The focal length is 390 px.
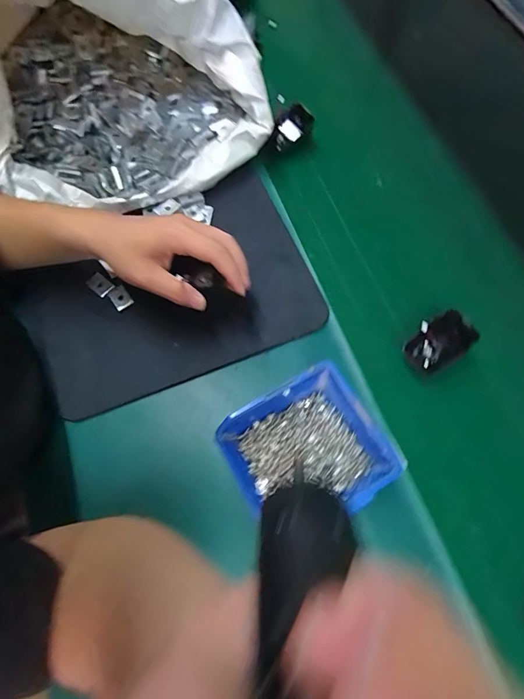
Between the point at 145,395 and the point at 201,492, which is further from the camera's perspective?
the point at 145,395

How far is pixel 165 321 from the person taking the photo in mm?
416

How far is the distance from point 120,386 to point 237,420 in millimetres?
139

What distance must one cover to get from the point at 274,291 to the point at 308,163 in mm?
217

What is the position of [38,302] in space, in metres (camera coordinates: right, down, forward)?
(-0.243, -0.052, 0.420)

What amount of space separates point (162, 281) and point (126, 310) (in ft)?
0.304

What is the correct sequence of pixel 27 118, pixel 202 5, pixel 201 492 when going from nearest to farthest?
pixel 201 492, pixel 202 5, pixel 27 118

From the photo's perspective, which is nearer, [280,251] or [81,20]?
[280,251]

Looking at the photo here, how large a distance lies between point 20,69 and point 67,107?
0.248ft

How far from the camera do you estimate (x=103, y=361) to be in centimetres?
41.1

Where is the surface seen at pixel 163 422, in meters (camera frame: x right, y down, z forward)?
(-0.099, 0.073, 0.389)

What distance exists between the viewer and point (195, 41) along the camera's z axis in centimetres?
42.1

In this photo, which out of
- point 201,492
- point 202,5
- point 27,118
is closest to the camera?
point 201,492

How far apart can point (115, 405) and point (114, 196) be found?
0.240m

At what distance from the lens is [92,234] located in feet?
1.123

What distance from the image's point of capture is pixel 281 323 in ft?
1.379

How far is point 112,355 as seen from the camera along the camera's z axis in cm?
41.3

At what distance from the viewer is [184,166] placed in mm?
467

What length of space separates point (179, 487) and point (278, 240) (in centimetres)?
29.4

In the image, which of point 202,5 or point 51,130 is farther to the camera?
point 51,130

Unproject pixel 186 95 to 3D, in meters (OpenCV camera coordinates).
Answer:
(-0.096, -0.324, 0.493)

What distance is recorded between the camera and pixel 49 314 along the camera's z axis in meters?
0.418

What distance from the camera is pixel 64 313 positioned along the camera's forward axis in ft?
1.378
